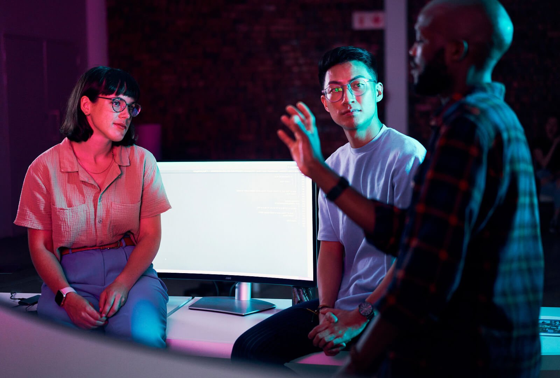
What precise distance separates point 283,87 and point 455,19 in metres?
5.29

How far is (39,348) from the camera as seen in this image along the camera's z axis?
0.44m

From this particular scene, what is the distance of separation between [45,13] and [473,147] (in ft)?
19.9

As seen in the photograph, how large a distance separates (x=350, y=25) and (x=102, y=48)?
305 cm

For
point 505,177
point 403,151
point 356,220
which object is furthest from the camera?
point 403,151

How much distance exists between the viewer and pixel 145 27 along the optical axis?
6.00 metres

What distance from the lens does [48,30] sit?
18.4ft

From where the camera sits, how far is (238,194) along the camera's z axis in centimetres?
162

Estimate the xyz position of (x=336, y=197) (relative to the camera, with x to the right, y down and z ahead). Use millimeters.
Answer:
(83, 12, 732)

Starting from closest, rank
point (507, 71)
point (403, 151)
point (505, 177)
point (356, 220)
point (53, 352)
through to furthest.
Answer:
point (53, 352), point (505, 177), point (356, 220), point (403, 151), point (507, 71)

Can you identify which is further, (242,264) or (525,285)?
(242,264)

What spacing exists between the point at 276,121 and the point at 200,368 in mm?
5600

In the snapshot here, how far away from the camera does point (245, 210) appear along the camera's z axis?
161 centimetres

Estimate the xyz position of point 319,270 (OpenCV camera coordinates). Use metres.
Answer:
(0.12, 0.25, 1.53)

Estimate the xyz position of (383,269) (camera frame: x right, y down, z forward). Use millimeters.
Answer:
(291, 225, 1385)

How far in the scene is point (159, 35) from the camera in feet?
19.6

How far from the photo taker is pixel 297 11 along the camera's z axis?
577 cm

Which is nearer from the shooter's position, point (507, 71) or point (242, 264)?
point (242, 264)

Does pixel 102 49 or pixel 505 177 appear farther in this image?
pixel 102 49

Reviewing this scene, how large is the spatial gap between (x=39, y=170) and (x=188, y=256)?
1.74ft

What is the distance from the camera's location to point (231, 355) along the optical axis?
4.33 feet

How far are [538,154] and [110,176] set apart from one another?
5.20m

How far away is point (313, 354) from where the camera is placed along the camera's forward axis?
1.38 metres
